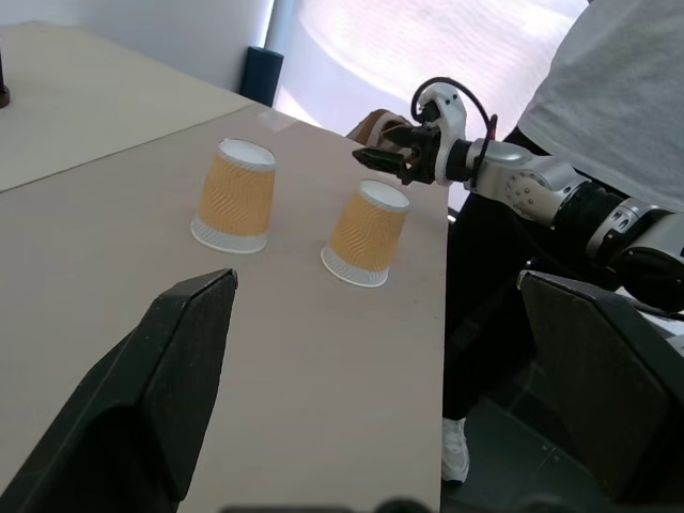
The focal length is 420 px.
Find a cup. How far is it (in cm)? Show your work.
Location: (359, 251)
Edges: (348, 282), (381, 183)
Span in pixels = sqrt((381 - 348)**2 + (282 - 183)**2) = 104 px
Real span ~ 10.1 cm
Distance = focal length * real span / span in pixels = 420 * 10.1 / 104 = 40.8 cm
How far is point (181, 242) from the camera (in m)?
0.37
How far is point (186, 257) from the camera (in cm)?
35.4
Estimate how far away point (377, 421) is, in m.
0.28
